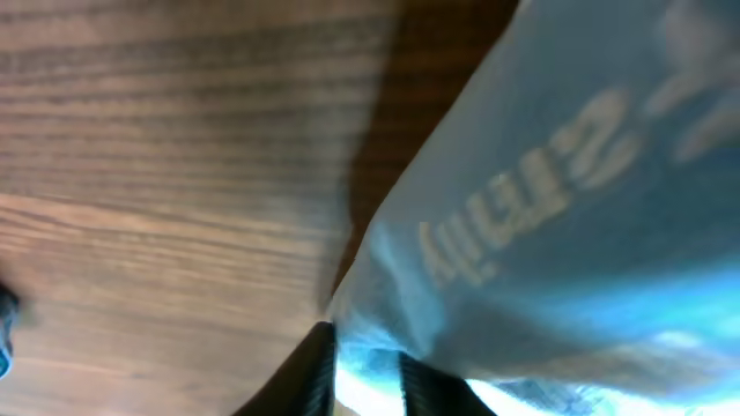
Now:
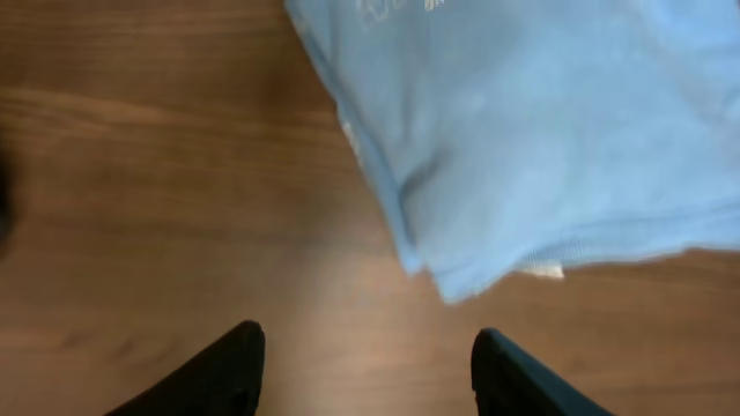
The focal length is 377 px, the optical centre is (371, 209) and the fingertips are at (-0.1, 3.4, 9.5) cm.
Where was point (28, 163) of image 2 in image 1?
[6, 257]
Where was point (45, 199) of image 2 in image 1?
[50, 288]
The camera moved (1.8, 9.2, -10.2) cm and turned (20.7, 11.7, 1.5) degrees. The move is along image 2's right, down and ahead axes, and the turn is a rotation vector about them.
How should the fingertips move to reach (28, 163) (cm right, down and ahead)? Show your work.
Same point in image 1: (6, 257)
Lens distortion: small
Corrected for the turn = (6, 257) rotated by (-20.7, -11.7, -1.5) degrees = (-263, 467)
Parallax in y = 467 - 163 = 304 px
Pixels from centre = 467 - 209 = 258 px
Depth = (focal length · move down - pixels from centre · move ahead) / parallax = (377 · 9.2 - 258 · (-10.2)) / 304 = (3468.4 - (-2631.6)) / 304 = 6100 / 304 = 20.1 cm
Right of the camera ≈ -18.5 cm
Down from the camera ≈ -2.5 cm
From the fingertips = (right, down, depth) - fingertips = (-18.5, -2.5, 20.1) - (-0.1, 3.4, 9.5) = (-18.4, -5.9, 10.6) cm
Would the fingertips close on that exact spot? no
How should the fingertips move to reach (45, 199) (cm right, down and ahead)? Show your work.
Same point in image 1: (50, 288)
Lens distortion: small
Corrected for the turn = (50, 288) rotated by (-20.7, -11.7, -1.5) degrees = (-200, 513)
Parallax in y = 513 - 199 = 314 px
Pixels from centre = 513 - 209 = 304 px
Depth = (focal length · move down - pixels from centre · move ahead) / parallax = (377 · 9.2 - 304 · (-10.2)) / 314 = (3468.4 - (-3100.8)) / 314 = 6569.2 / 314 = 20.9 cm
Right of the camera ≈ -18.3 cm
Down from the camera ≈ -0.6 cm
From the fingertips = (right, down, depth) - fingertips = (-18.3, -0.6, 20.9) - (-0.1, 3.4, 9.5) = (-18.2, -4.0, 11.4) cm
Would the fingertips close on that exact spot? no
